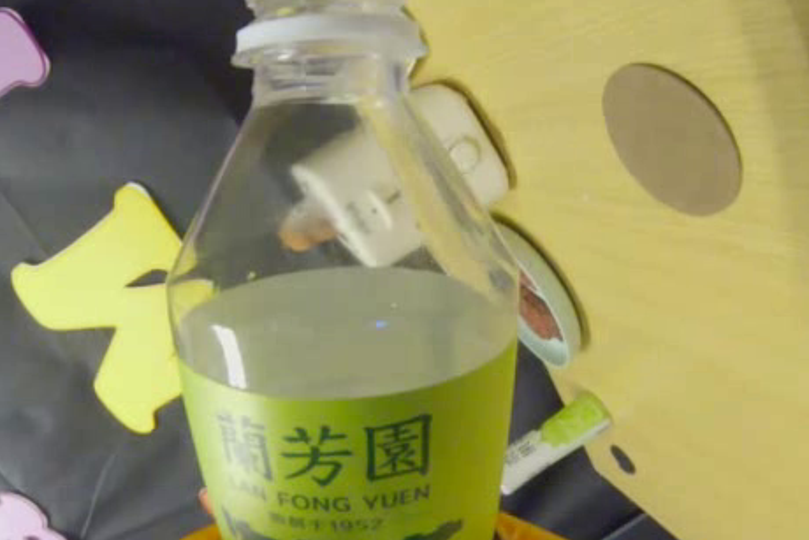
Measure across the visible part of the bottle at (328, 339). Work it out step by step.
Actual span ≈ 5.4 cm
Edges: (180, 364), (513, 309)
Apparent span = √((513 − 180)² + (364 − 309)²) = 338 px
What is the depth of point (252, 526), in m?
0.089
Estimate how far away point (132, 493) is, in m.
0.853
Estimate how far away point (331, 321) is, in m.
0.079
